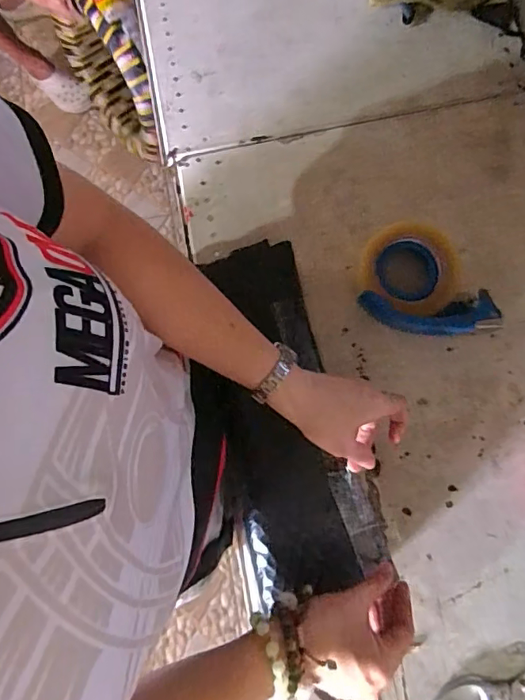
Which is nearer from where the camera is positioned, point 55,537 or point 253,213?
point 55,537

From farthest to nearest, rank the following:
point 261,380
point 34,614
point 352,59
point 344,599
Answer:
1. point 352,59
2. point 344,599
3. point 261,380
4. point 34,614

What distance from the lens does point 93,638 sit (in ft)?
0.690

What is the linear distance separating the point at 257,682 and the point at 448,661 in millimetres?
274

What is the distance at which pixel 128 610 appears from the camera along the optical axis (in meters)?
0.237

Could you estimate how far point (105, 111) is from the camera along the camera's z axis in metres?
1.404

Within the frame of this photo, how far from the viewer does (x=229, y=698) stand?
14.94 inches

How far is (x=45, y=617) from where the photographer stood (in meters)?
0.190

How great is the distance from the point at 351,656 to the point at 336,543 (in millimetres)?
108

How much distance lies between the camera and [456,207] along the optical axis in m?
0.593

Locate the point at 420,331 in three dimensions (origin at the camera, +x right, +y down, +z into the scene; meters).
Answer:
(0.191, -0.025, 0.560)

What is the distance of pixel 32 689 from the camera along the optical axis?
0.611ft

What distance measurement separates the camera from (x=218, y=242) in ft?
2.010

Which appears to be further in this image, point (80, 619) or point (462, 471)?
point (462, 471)

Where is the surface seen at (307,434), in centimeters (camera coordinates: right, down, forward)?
(4.1, 7.1, 42.9)

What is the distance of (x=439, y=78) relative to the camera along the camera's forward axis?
61.8 centimetres

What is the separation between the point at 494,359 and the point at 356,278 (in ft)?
0.643

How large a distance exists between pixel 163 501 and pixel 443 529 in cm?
40.1

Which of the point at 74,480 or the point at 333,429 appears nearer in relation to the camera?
the point at 74,480

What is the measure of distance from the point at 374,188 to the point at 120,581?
0.539 metres

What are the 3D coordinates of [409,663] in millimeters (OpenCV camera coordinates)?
(163, 334, 557)

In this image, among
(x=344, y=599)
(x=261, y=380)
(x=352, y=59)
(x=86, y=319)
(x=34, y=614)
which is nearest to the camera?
(x=34, y=614)
